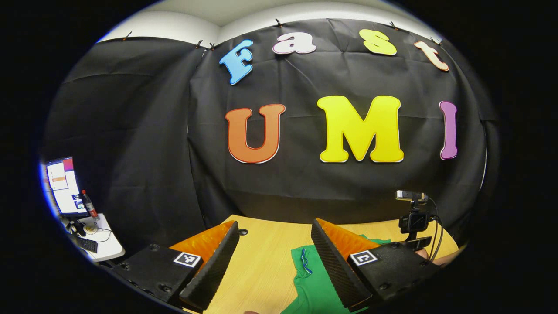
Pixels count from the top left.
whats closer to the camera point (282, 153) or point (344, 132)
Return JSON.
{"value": "point (344, 132)"}
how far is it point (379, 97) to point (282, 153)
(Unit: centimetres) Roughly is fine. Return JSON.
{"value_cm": 47}
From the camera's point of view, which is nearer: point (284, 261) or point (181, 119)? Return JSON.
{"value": "point (284, 261)"}
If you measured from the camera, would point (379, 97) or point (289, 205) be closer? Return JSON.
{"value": "point (379, 97)"}
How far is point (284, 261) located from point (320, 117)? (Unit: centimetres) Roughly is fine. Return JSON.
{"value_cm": 58}
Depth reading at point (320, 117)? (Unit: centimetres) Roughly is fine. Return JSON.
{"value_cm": 48}
